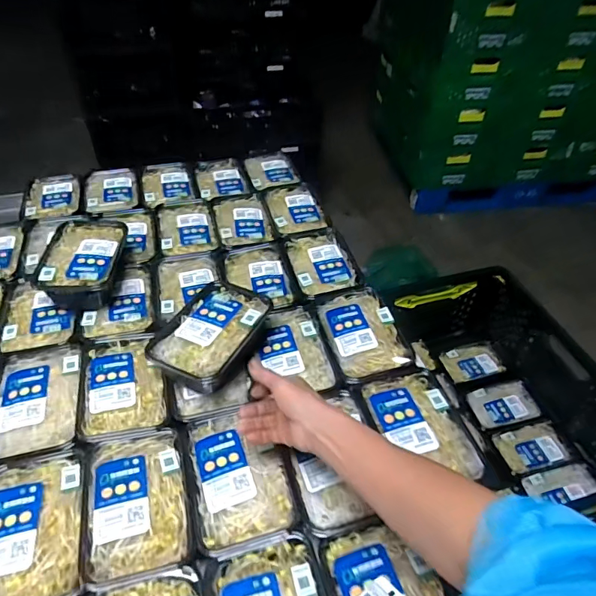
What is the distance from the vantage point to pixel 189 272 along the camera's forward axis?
83.0 cm

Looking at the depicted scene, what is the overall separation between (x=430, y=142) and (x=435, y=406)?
1.656 metres

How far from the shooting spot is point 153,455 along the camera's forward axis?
23.29 inches

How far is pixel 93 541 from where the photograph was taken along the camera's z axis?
1.667 feet

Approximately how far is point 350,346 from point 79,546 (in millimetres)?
428

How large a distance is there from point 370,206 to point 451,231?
0.420m

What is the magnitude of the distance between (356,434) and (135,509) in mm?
285

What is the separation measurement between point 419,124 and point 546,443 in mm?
1475

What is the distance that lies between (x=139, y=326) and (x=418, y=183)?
5.795 feet

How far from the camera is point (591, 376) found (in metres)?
1.000

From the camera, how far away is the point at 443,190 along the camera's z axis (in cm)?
217.2

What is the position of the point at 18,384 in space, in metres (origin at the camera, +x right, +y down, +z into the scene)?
(-0.399, 0.124, 0.655)

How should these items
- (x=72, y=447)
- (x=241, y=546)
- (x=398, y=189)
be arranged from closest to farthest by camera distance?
(x=241, y=546), (x=72, y=447), (x=398, y=189)

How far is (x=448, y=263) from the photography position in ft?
6.851

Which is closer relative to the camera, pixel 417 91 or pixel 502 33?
pixel 502 33

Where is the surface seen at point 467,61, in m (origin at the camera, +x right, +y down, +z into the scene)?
(0.645, -0.902, 1.749)

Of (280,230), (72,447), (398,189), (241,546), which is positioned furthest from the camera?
(398,189)

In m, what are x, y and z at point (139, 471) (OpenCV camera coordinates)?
(-0.198, 0.215, 0.572)

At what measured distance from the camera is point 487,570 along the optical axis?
286 millimetres

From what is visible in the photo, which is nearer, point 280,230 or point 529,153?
point 280,230

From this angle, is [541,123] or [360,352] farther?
[541,123]

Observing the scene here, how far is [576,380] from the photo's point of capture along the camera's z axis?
3.447 ft

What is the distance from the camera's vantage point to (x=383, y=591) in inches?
11.63
